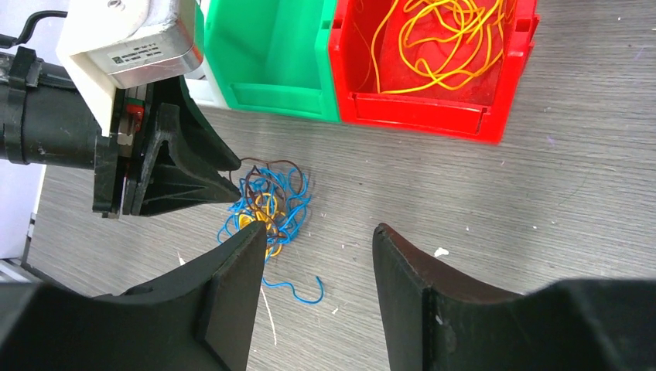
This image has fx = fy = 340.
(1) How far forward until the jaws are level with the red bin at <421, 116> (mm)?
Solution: 111
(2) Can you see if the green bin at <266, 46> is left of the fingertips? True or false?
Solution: true
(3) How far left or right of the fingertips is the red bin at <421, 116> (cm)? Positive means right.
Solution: +7.3
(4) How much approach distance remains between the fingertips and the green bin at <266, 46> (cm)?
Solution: 24.8
